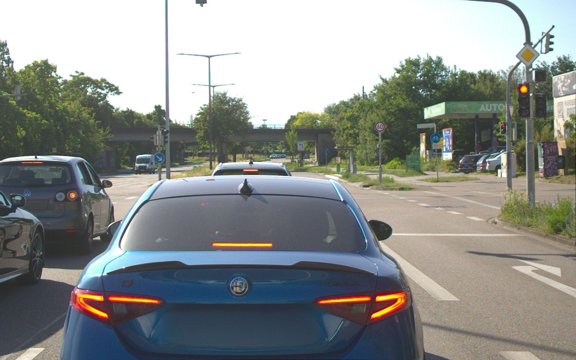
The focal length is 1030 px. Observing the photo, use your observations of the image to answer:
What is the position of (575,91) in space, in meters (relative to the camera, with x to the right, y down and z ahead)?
(18.92, -5.48, 67.24)

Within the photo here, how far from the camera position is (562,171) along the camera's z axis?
5557 cm

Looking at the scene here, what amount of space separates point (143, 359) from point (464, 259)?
479 inches

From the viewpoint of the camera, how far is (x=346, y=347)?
4603 mm

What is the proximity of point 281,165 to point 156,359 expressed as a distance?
37.5 ft

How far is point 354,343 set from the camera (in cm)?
461

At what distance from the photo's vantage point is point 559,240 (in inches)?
772

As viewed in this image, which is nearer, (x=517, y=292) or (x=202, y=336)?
(x=202, y=336)

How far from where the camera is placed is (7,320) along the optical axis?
977 centimetres

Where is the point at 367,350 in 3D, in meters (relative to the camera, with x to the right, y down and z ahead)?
(0.37, 0.78, 4.61)

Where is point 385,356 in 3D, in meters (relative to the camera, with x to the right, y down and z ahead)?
(0.45, 0.80, 4.61)

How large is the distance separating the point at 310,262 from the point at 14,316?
5.90 meters

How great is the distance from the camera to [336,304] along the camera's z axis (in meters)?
4.60

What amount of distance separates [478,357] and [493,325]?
1708 millimetres

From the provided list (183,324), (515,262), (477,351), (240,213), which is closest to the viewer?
(183,324)

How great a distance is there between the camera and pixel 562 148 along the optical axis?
2186 inches

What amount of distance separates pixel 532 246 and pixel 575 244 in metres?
0.76

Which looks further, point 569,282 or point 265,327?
point 569,282

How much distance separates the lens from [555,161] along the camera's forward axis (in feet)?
182

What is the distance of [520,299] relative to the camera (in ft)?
37.7

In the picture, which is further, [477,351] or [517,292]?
[517,292]

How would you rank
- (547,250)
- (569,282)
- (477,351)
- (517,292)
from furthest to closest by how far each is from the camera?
(547,250)
(569,282)
(517,292)
(477,351)

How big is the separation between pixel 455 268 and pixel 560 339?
583cm
